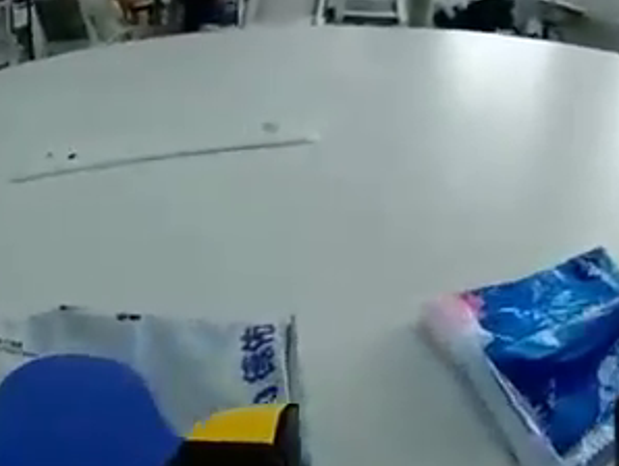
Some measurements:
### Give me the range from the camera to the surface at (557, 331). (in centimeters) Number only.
16.4

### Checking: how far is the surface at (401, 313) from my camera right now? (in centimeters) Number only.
21.4

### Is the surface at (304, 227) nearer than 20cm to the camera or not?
No.

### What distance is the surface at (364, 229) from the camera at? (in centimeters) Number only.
27.4

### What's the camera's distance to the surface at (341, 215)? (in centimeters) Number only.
28.6

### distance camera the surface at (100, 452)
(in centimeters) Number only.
14.2

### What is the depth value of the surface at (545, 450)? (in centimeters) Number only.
13.7

